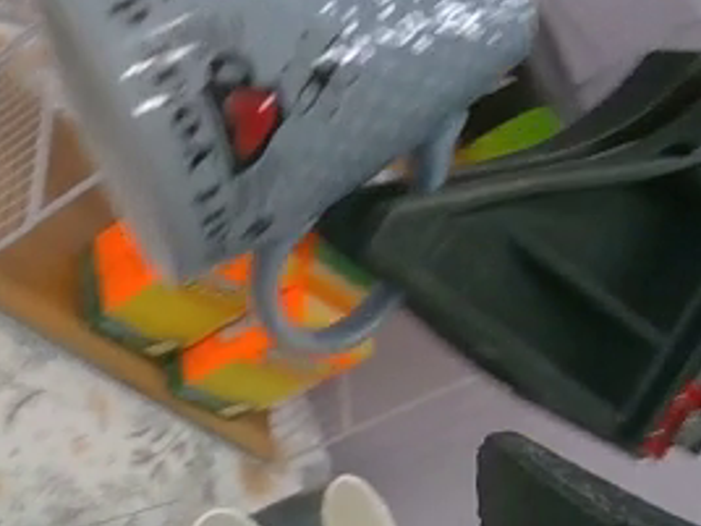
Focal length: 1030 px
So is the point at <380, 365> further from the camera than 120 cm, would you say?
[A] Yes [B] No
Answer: [B] No
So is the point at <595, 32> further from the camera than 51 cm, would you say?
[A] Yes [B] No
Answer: [A] Yes
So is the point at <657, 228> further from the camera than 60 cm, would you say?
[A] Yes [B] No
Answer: [B] No
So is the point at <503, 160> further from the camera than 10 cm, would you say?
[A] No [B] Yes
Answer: [B] Yes
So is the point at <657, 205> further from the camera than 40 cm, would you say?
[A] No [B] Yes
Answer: [A] No
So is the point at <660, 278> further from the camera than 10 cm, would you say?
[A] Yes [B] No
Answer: [A] Yes
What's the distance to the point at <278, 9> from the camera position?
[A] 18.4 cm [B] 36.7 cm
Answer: [A] 18.4 cm
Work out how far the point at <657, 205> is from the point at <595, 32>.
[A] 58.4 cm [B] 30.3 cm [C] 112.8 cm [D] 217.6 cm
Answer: [A] 58.4 cm
